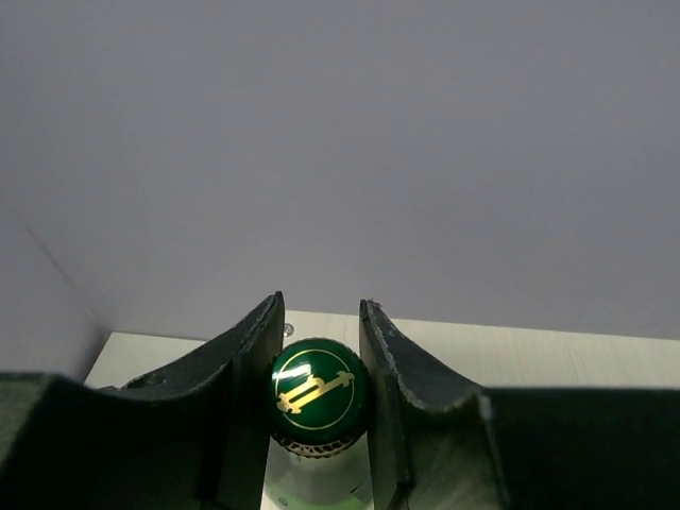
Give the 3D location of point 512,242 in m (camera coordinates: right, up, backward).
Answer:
(0.206, 0.018, -0.491)

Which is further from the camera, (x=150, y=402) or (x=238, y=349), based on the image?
(x=238, y=349)

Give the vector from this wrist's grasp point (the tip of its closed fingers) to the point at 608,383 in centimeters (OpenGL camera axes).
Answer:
(20.1, -7.3, -14.8)

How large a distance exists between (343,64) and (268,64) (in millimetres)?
67

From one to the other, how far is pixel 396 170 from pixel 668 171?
26.5 centimetres

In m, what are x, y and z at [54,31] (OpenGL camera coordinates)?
(-0.250, 0.199, -0.362)

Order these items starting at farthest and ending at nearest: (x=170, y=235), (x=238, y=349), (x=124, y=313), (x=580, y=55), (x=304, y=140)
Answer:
(x=124, y=313)
(x=170, y=235)
(x=304, y=140)
(x=580, y=55)
(x=238, y=349)

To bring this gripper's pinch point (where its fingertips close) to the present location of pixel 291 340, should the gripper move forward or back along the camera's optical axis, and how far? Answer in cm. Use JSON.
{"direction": "forward", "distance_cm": 17.1}

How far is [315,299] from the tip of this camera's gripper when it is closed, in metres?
0.46

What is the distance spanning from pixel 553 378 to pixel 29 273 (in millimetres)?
642

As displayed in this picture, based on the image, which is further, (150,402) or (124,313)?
(124,313)

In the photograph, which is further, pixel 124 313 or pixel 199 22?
pixel 124 313

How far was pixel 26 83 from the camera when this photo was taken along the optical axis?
0.40m

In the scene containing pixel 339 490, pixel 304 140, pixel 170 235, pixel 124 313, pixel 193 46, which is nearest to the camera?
pixel 339 490

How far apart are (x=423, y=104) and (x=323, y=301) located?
323 millimetres

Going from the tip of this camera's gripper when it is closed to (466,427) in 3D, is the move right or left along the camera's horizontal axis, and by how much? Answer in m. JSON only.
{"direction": "right", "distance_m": 0.018}

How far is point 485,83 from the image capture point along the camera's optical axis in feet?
1.18

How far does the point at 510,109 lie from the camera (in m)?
0.37

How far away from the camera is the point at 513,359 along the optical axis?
0.31 metres

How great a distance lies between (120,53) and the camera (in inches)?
14.57

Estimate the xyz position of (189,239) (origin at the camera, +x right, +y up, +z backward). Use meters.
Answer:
(-0.193, 0.024, -0.540)

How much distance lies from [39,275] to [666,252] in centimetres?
81.5

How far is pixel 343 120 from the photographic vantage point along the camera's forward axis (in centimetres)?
39.7

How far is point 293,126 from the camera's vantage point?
1.336ft

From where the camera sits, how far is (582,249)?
489 millimetres

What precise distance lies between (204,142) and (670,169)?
466mm

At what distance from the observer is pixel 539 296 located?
1.829 ft
